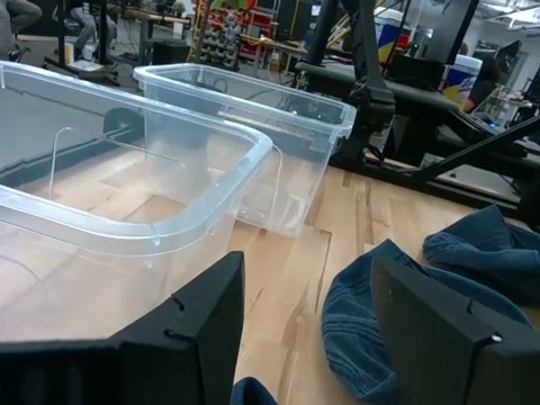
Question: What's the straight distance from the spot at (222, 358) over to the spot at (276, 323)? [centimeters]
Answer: 21.4 centimeters

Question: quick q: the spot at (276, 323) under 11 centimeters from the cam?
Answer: nope

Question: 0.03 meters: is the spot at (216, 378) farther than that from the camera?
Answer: yep

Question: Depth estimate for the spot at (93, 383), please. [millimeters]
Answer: 36 millimeters

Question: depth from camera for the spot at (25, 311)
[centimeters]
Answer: 25.6 centimeters

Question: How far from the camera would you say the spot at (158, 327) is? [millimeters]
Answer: 63 millimeters

